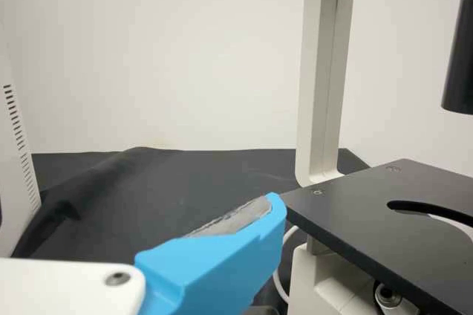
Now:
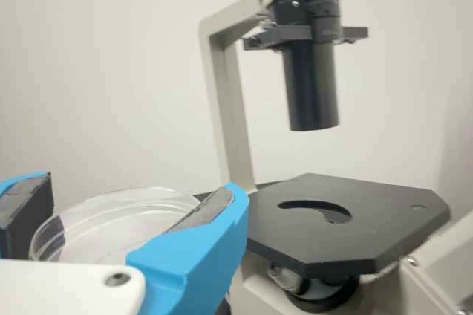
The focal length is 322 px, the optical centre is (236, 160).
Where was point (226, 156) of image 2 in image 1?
[313, 127]
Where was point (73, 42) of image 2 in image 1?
out of view
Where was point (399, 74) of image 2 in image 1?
out of view
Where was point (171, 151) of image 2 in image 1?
[210, 102]
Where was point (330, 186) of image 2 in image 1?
[449, 187]
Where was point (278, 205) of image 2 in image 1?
[387, 204]
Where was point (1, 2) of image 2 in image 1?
out of view
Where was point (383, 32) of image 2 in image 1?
out of view
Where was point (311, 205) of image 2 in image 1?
[431, 212]
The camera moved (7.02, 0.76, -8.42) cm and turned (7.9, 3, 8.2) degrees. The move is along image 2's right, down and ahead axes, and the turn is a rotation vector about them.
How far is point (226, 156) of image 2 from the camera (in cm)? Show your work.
Match in image 1: (313, 127)
Lens distortion: small
Corrected for the turn = (313, 127) rotated by (-7.9, -3, -8.2) degrees = (293, 162)
Parallax in x = 293 - 226 = 67 px
Pixels from centre = 293 - 236 = 57 px
Depth = (focal length · move right - pixels from centre · move ahead) / parallax = (322 · 7.02 - 57 · (-8.42)) / 67 = (2260.44 - (-479.94)) / 67 = 2740.38 / 67 = 40.9 cm
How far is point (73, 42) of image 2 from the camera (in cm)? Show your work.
Match in image 1: out of view, so can't triangulate
Depth ≈ 95.8 cm
